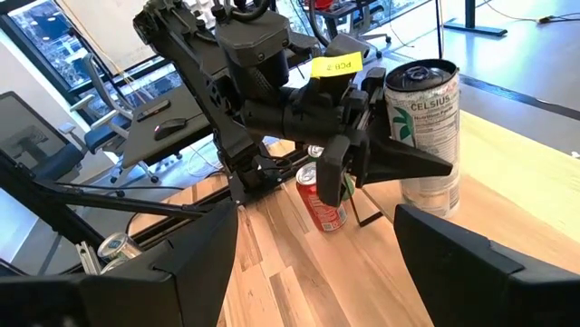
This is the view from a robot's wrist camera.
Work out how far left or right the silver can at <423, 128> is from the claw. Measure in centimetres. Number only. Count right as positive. +9.4
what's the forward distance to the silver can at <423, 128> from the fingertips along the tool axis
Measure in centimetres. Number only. 14.0
